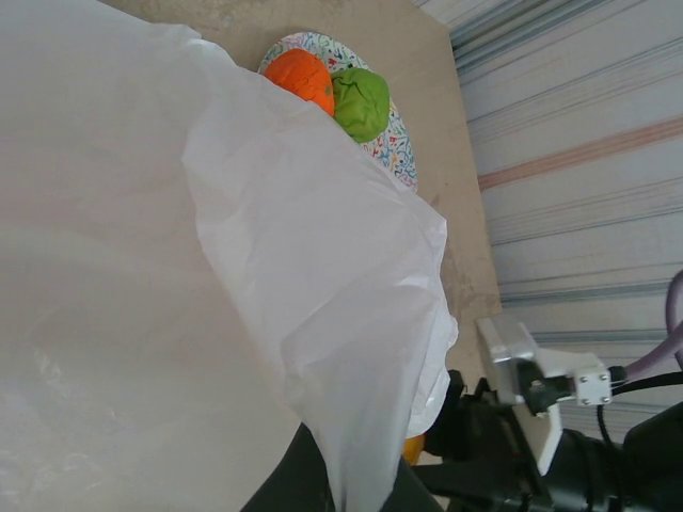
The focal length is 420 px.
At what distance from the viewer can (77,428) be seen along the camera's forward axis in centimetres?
23.7

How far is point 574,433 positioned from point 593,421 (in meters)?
0.533

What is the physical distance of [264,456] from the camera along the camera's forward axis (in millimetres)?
326

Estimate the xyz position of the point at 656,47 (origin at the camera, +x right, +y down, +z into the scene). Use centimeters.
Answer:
(45.8, -29.5, 59.0)

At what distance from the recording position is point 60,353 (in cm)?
23.5

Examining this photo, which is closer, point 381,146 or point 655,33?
point 381,146

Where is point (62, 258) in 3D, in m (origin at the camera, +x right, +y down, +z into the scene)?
(-0.161, 0.003, 0.241)

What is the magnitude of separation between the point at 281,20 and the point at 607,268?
0.599 meters

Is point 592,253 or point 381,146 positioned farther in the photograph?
point 592,253

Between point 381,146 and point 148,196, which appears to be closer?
point 148,196

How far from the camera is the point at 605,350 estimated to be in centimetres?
66.6

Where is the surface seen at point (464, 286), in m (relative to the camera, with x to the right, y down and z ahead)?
(0.190, 0.049, 0.620)

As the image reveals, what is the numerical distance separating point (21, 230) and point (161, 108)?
0.114 m

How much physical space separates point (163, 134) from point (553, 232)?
25.35 inches

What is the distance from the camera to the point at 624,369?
0.207 m

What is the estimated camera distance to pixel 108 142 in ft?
0.878

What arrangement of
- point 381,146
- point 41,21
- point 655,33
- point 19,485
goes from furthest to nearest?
point 655,33
point 381,146
point 41,21
point 19,485

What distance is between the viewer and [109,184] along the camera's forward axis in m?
0.266

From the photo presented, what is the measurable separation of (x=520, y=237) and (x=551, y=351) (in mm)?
565

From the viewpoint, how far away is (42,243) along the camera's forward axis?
0.236 m

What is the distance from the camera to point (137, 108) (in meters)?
0.274

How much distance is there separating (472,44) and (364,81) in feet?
1.531

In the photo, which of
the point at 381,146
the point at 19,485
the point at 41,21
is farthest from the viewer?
the point at 381,146
